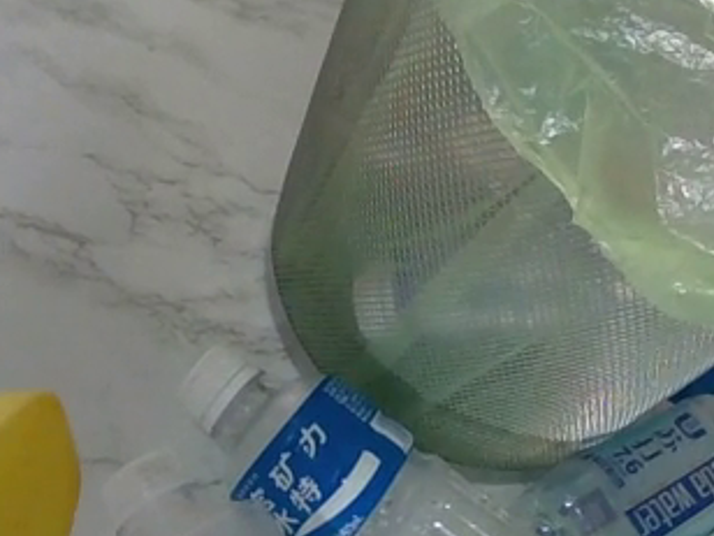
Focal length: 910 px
Q: Is the width of the blue label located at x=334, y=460 larger than 10 cm?
A: no
Q: Could you work out how the blue label located at x=334, y=460 must move to reach the white-capped bottle located at x=374, y=513, in terms of the camera's left/right, up/down and forward/back?
A: right 1.5 cm, down 2.0 cm and back 0.1 cm
